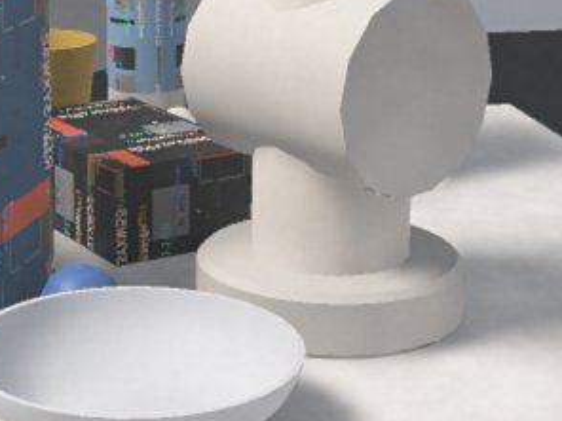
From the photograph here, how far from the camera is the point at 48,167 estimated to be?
33.79 inches

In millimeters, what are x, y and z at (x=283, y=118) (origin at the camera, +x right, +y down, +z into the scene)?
(1, -46, 776)

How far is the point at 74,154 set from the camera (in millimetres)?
940

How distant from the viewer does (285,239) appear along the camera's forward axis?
2.658ft

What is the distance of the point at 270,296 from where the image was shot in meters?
0.787

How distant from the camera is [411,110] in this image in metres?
0.777

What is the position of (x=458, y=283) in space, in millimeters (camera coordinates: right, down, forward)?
(90, 37, 822)

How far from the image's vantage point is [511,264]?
0.939 m

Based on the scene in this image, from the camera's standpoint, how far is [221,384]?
0.737 meters

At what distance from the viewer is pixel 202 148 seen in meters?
0.944

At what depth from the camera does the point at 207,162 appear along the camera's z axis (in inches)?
36.79

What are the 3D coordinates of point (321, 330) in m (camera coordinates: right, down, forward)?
(0.020, 0.060, 0.785)
